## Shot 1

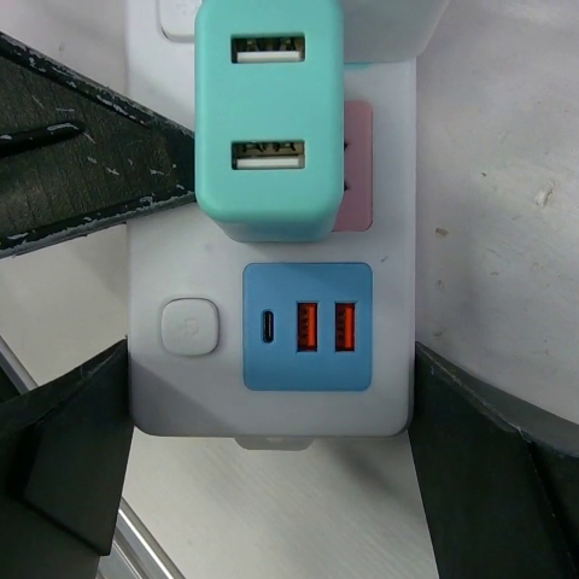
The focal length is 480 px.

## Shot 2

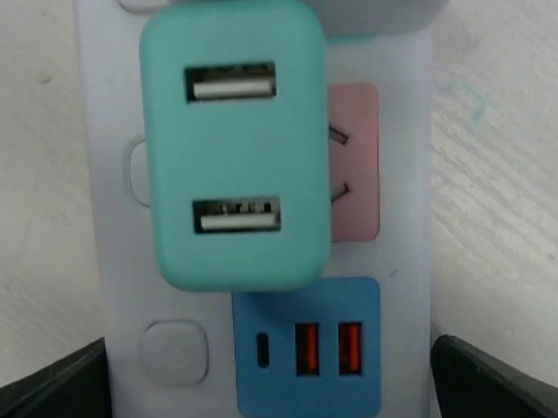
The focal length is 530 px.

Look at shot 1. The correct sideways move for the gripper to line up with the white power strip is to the left.
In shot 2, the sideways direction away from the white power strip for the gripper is right.
